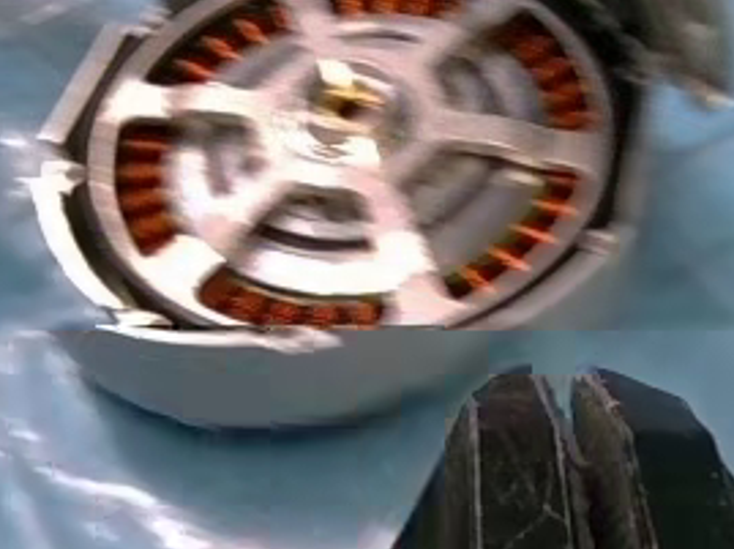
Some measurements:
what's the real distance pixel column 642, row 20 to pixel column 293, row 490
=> It comes to 3.5 in.
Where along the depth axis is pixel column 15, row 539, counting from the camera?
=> The camera is 6.6 in from pixel column 15, row 539.
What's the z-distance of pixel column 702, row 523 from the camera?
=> 2.8 in.
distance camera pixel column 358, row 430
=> Its depth is about 6.6 in.
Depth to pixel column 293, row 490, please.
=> I'd estimate 6.5 in.
